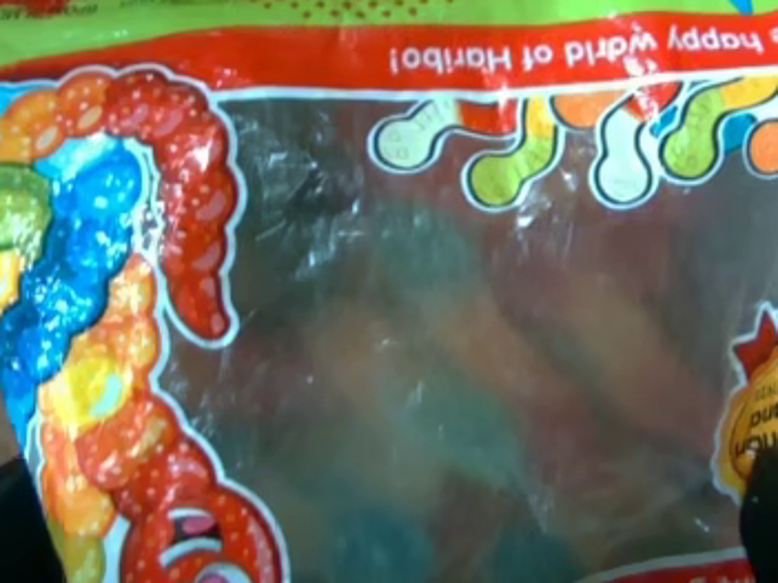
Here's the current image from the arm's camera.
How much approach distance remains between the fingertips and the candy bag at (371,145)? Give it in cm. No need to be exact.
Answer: Approx. 1 cm.
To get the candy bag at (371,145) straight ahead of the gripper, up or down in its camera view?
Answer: Up.
